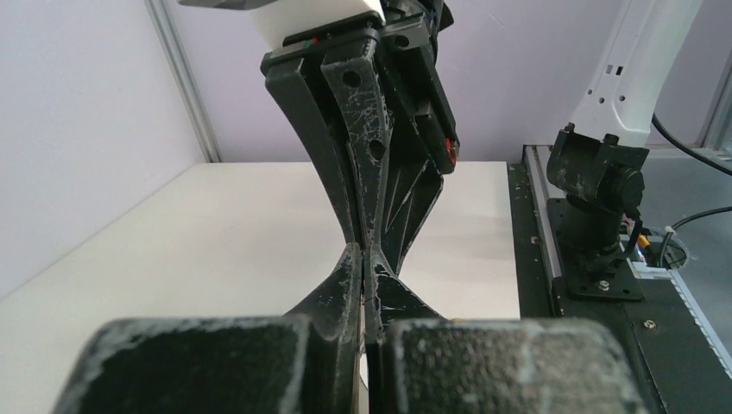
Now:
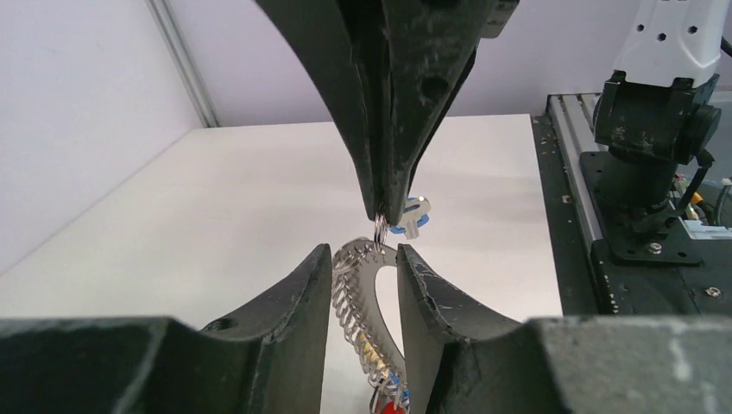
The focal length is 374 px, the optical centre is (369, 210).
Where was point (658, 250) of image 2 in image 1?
[606, 287]
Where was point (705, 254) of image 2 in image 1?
[646, 291]
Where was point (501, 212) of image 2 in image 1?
[476, 250]
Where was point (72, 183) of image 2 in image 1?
[81, 209]
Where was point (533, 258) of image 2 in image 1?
[501, 291]
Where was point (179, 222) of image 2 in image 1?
[181, 249]
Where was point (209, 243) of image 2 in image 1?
[208, 270]
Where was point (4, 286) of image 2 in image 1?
[10, 304]
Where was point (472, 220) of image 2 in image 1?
[449, 256]
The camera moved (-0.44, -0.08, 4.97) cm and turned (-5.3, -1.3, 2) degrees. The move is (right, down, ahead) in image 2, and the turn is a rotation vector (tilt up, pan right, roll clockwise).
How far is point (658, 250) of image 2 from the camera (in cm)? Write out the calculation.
In image 1: (606, 287)
Lens distortion: small
Corrected for the turn = (606, 287) rotated by (5.3, 1.3, -2) degrees = (617, 244)
Disparity in x = 617 - 658 = -41 px
Pixels from centre = 617 - 369 = 248 px
Depth = (focal length · move right - pixels from centre · move ahead) / disparity = (374 · (-0.44) - 248 · 4.97) / (-41) = (-164.56 - 1232.56) / (-41) = -1397.12 / (-41) = 34.1 cm
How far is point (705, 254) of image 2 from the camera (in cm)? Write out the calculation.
In image 1: (646, 291)
Lens distortion: small
Corrected for the turn = (646, 291) rotated by (5.3, 1.3, -2) degrees = (657, 247)
Disparity in x = 657 - 705 = -48 px
Pixels from centre = 657 - 369 = 288 px
Depth = (focal length · move right - pixels from centre · move ahead) / disparity = (374 · (-0.44) - 288 · 4.97) / (-48) = (-164.56 - 1431.36) / (-48) = -1595.92 / (-48) = 33.2 cm
